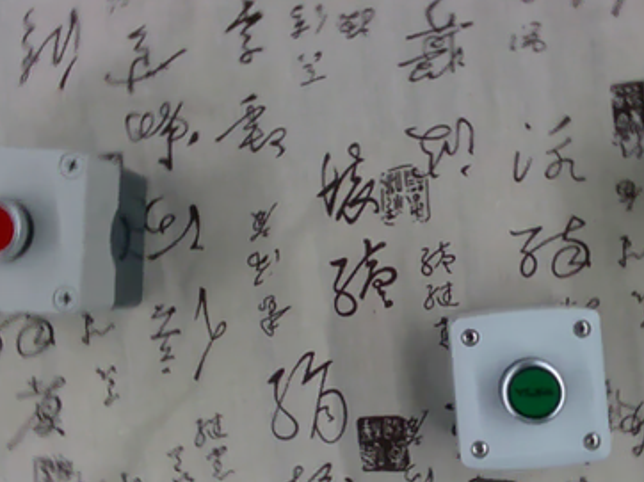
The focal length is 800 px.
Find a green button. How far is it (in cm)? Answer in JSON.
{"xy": [534, 388], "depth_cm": 36.1}
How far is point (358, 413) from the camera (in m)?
0.45
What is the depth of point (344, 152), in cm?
44.0
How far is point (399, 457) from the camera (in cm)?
44.1
